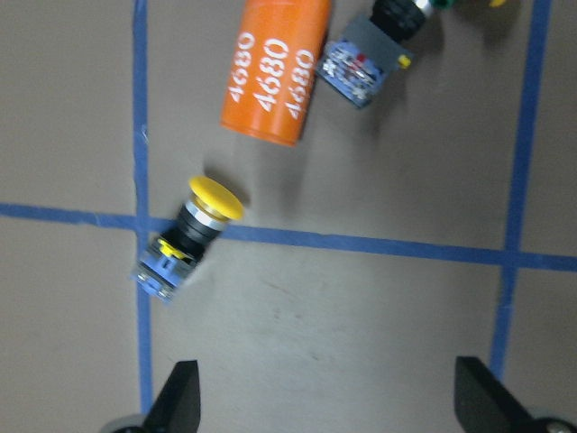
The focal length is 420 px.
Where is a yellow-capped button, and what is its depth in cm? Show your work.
Location: (211, 193)
Endpoints: (195, 176), (237, 219)
Size in the image = √((237 - 195)² + (219 - 176)²) = 60 px
True size ≈ 3.7 cm
Distance from the camera = focal length · true size / size in the image = 420 · 3.7 / 60 = 25.9 cm
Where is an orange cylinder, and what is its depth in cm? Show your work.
Location: (281, 33)
Endpoints: (233, 55), (314, 74)
Size in the image = √((314 - 233)² + (74 - 55)²) = 83 px
True size ≈ 4.4 cm
Distance from the camera = focal length · true size / size in the image = 420 · 4.4 / 83 = 22.3 cm
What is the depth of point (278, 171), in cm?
26.7
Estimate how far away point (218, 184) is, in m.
0.264
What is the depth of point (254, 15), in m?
0.210
